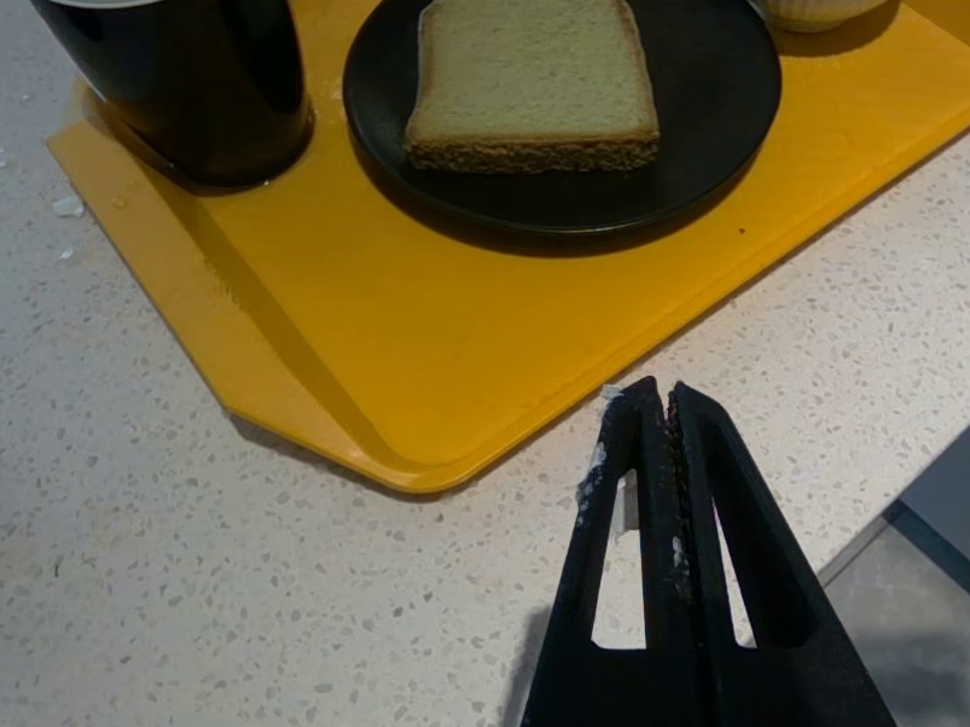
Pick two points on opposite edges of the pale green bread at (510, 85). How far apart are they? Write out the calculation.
Real size ≈ 10.2 cm
Edge pixels: (419, 85), (649, 85)
Size in the image = 649 - 419 = 230 px
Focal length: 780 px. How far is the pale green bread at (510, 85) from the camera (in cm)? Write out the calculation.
Distance = focal length × real size / size in the image = 780 × 10.2 / 230 = 34.6 cm
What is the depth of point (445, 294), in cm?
32.3
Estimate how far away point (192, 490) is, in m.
0.28
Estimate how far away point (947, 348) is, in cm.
31.6
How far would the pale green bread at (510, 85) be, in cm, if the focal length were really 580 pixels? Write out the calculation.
Distance = focal length × real size / size in the image = 580 × 10.2 / 230 = 25.7 cm
